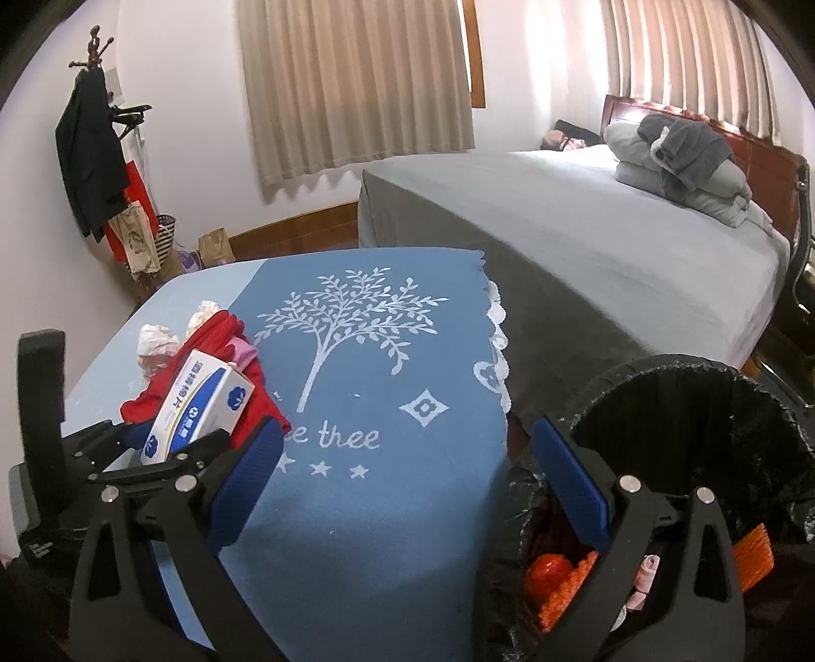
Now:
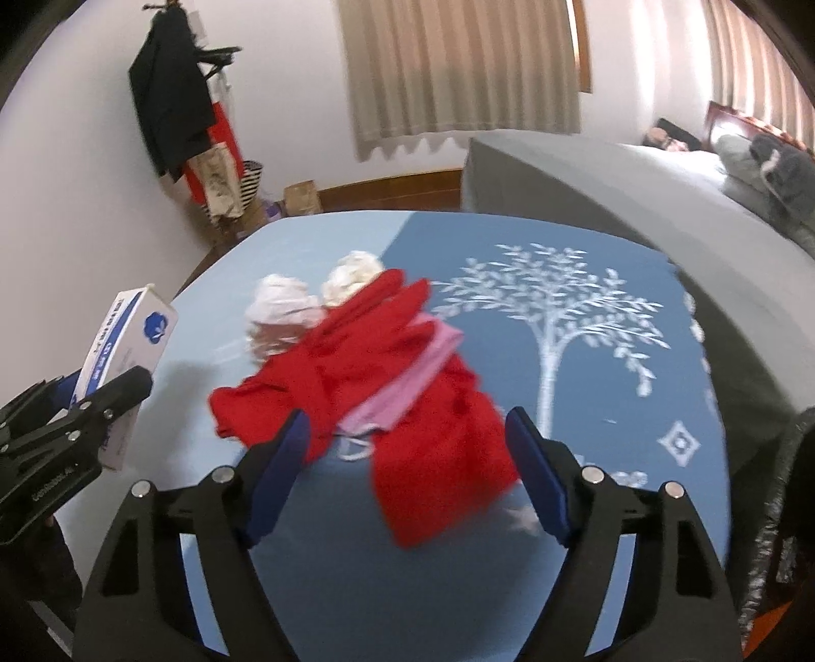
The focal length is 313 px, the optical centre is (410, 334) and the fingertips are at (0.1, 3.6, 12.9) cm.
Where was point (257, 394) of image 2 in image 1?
[147, 403]
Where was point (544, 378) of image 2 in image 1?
[312, 372]
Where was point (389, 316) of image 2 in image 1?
[211, 343]
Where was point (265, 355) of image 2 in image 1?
[150, 376]
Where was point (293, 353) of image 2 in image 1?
[163, 374]
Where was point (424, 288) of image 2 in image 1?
[234, 321]
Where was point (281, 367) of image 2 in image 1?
[157, 383]
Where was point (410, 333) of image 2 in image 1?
[220, 353]
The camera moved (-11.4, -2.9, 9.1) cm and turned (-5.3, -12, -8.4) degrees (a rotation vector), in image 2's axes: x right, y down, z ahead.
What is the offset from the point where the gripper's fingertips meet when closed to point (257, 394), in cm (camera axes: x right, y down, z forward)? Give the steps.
In image 1: (147, 403)
Lens distortion: too large to triangulate
Estimated depth ≈ 18.2 cm
Right of the camera ≈ -9.9 cm
Down from the camera ≈ 3.9 cm
Offset = (right, down, depth) - fingertips = (-9.9, 3.9, 18.2) - (0.1, 3.6, 12.9) = (-10.0, 0.3, 5.3) cm
Between the fingers? no
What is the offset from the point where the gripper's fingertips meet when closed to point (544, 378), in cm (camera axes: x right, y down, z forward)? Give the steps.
In image 1: (312, 372)
Lens distortion: too large to triangulate
Estimated depth ≈ 18.3 cm
Right of the camera ≈ 8.5 cm
Down from the camera ≈ 2.8 cm
Offset = (right, down, depth) - fingertips = (8.5, 2.8, 18.3) - (0.1, 3.6, 12.9) = (8.4, -0.8, 5.4) cm
Between the fingers? no
